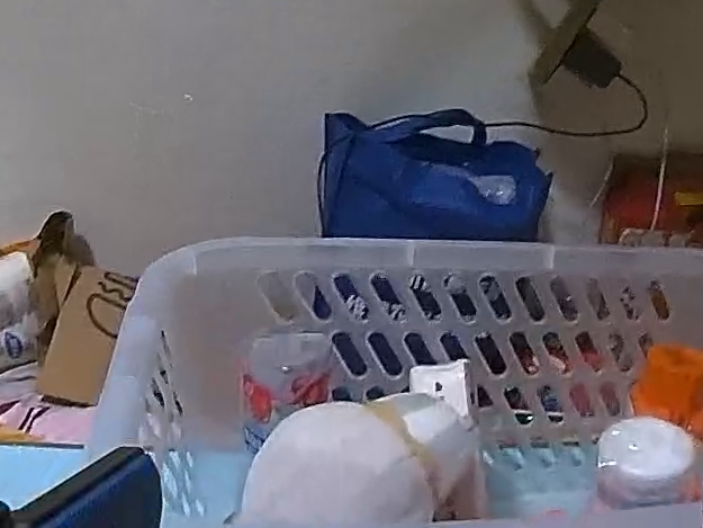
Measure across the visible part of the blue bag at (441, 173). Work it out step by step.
Actual span: about 27.1 cm
Endpoints: (319, 171), (549, 176)
Span in the image = sqrt((549 - 319)^2 + (176 - 171)^2) = 230 px
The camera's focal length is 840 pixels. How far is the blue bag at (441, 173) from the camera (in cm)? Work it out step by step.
Distance = focal length * actual span / span in the image = 840 * 27.1 / 230 = 99.0 cm
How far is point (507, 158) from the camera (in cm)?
100.7
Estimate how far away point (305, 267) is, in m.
0.358
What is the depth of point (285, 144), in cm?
102.9
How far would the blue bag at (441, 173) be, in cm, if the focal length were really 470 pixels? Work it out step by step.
Distance = focal length * actual span / span in the image = 470 * 27.1 / 230 = 55.4 cm
